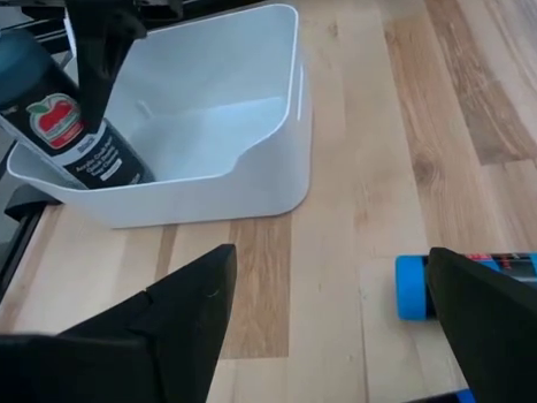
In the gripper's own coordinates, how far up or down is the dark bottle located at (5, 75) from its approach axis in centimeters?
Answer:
5 cm up
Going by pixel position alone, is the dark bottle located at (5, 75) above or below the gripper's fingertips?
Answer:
above
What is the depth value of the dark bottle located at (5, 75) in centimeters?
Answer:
19 cm
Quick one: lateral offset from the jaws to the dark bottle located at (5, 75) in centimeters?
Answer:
16 cm to the left
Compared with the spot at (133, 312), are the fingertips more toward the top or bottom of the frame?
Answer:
top
